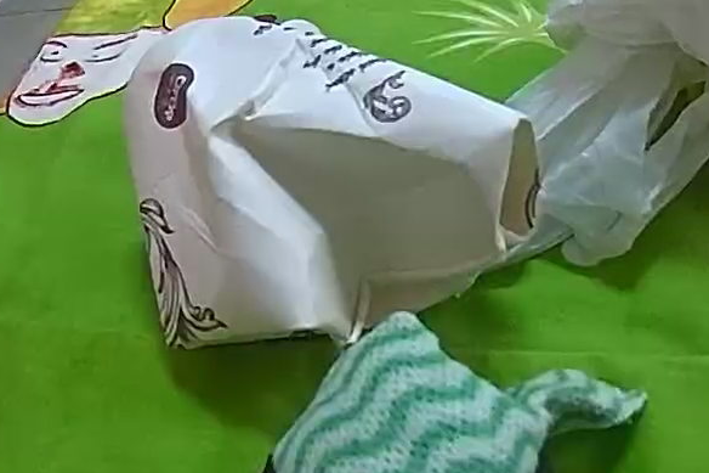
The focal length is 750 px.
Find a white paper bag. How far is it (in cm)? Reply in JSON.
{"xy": [313, 182], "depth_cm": 12.7}
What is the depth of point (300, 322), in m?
0.123
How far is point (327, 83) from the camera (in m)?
0.127
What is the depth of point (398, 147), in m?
0.123
